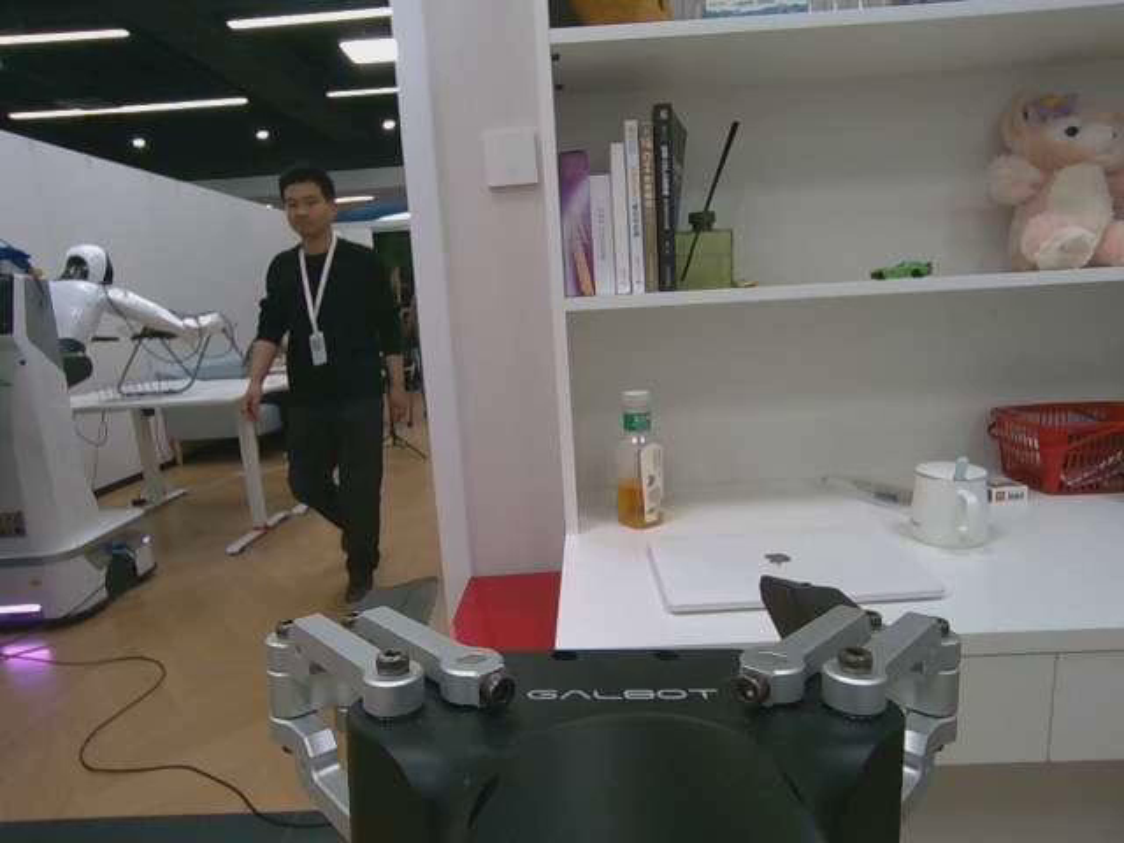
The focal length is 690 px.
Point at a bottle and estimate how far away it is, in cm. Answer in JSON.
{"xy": [638, 452], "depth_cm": 101.0}
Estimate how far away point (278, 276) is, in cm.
230.7
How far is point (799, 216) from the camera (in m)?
1.155
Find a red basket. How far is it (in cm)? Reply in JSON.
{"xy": [1063, 448], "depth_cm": 104.1}
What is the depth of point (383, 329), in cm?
240.7
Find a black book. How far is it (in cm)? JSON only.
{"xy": [670, 132], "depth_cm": 96.4}
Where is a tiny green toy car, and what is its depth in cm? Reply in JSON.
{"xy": [910, 267], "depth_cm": 98.7}
